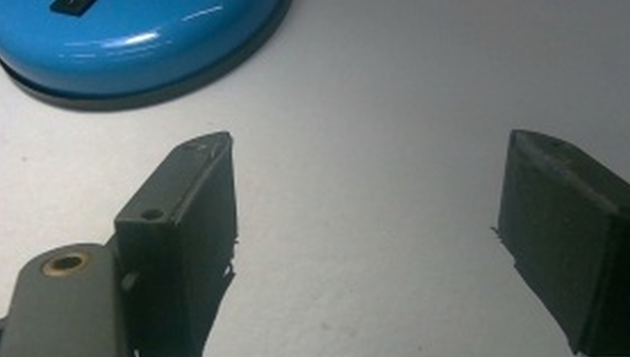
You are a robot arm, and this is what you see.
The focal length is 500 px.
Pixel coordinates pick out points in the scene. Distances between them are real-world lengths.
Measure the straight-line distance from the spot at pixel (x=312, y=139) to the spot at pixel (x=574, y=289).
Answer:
11.8 centimeters
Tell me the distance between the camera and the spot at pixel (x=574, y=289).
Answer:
7.8 centimeters
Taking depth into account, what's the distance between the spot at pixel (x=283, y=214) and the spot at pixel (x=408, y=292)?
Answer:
4.9 centimeters
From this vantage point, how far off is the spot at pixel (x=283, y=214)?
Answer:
16.8 centimeters
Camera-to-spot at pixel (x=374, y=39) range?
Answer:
20.7 centimeters
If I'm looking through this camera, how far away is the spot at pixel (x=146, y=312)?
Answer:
7.5 centimeters
